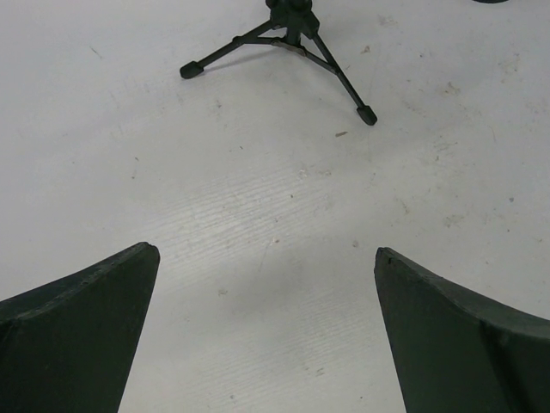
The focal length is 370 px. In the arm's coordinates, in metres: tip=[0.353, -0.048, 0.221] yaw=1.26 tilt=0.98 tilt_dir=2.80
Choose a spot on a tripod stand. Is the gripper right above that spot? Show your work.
Tripod stand: pixel (296, 23)
Going straight down, the gripper lands at: (263, 250)
Offset right in the picture ≈ 0.025 m
Offset up in the picture ≈ 0.191 m
Picture right, in the arm's axes = (cos(yaw), sin(yaw)) = (cos(1.26), sin(1.26)) = (0.306, 0.952)
Picture up, in the arm's axes = (-sin(yaw), cos(yaw)) = (-0.952, 0.306)
Move = offset right × picture right + offset up × picture up = 0.025 × (0.306, 0.952) + 0.191 × (-0.952, 0.306) = (-0.174, 0.082) m
Goal = tip + move = (0.353, -0.048) + (-0.174, 0.082) = (0.179, 0.034) m
Length of the move = √((-0.174)² + 0.082²) = 0.192 m
Lined up (within 0.02 m)? 0.192 ≥ 0.02, so no
